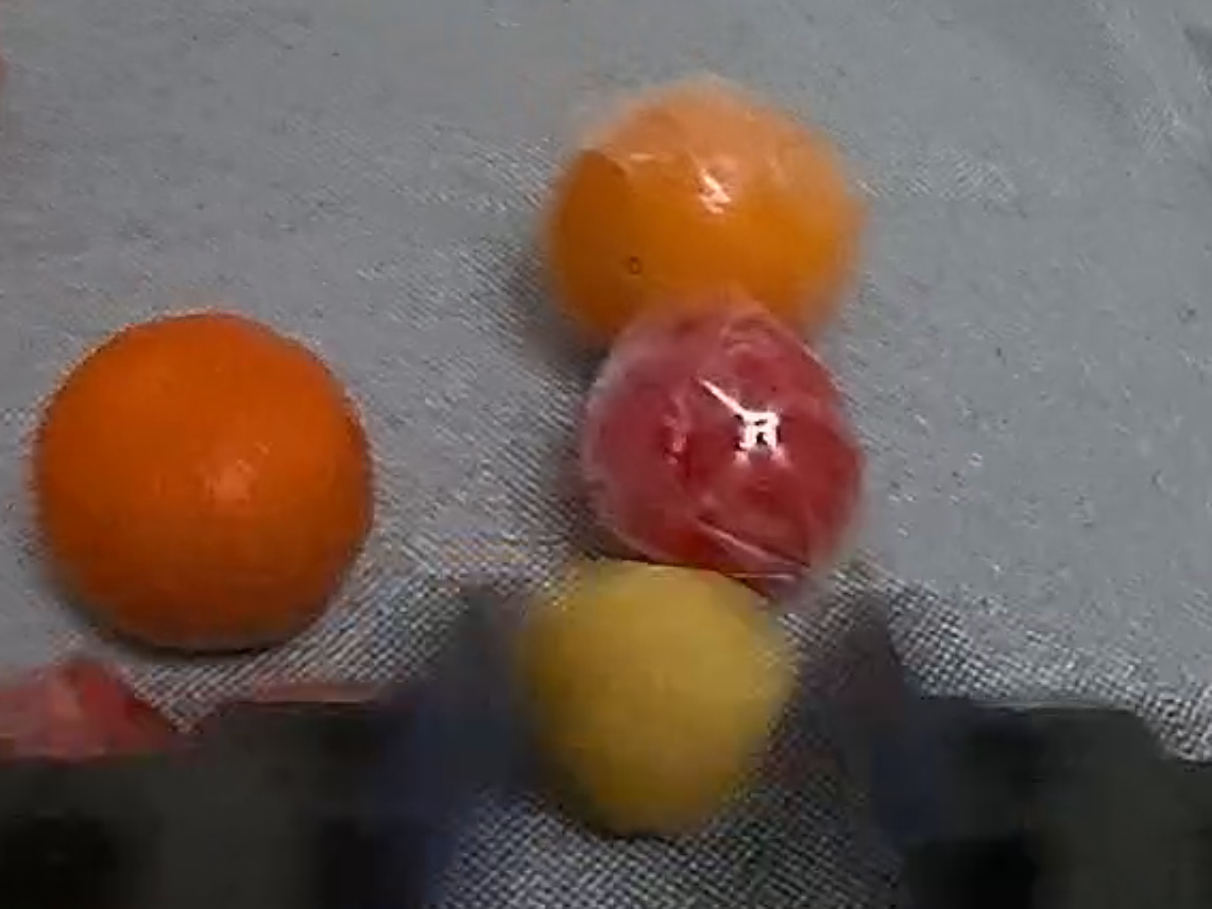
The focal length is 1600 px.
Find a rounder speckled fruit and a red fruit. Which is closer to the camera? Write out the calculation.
Rounder speckled fruit: at (657, 674), depth ≈ 13.1 cm
Red fruit: at (717, 443), depth ≈ 16.1 cm
Comparison: 13.1 < 16.1
Closer to the camera: rounder speckled fruit
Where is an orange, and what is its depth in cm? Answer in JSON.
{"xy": [206, 492], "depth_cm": 15.1}
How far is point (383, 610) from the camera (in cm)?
16.7
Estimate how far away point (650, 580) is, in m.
0.136
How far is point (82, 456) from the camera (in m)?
0.154
